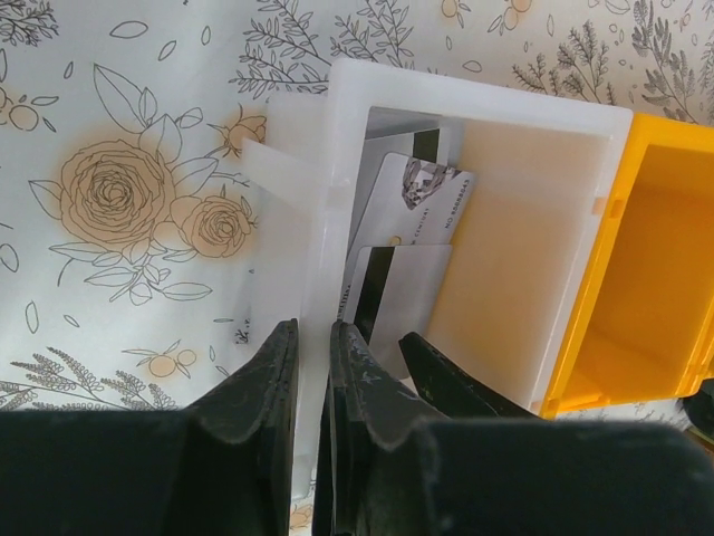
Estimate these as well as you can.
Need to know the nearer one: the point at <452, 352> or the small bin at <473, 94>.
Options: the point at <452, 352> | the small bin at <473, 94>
the small bin at <473, 94>

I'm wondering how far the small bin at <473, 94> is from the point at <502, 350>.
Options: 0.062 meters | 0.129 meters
0.129 meters

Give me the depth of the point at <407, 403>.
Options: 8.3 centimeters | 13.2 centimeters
8.3 centimeters

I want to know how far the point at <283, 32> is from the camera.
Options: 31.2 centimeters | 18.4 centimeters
18.4 centimeters

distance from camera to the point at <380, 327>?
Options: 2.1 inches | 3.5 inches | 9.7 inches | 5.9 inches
9.7 inches

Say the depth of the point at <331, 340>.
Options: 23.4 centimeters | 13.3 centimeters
13.3 centimeters

